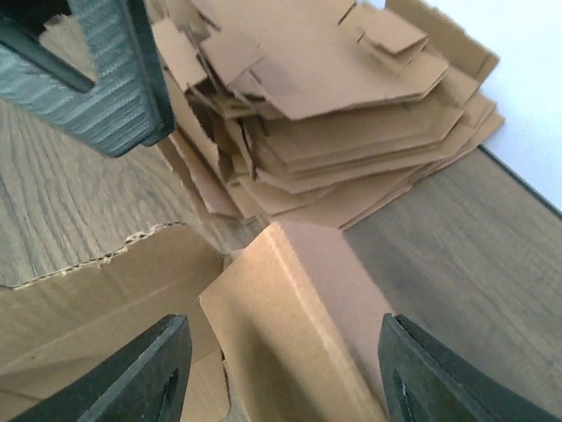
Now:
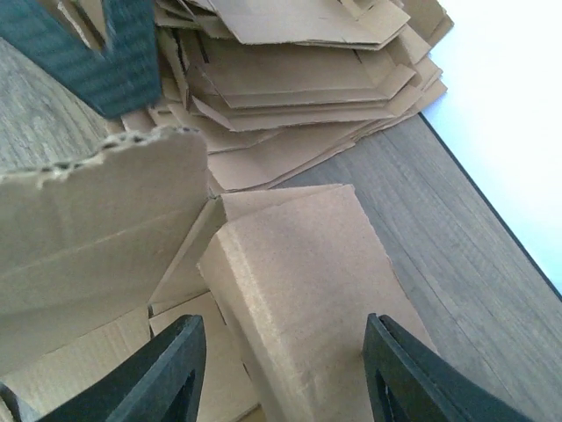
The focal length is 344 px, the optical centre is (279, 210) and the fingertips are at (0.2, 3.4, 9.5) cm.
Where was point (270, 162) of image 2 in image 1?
[330, 215]
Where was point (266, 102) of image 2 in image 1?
[320, 163]
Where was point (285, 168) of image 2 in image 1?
[345, 219]
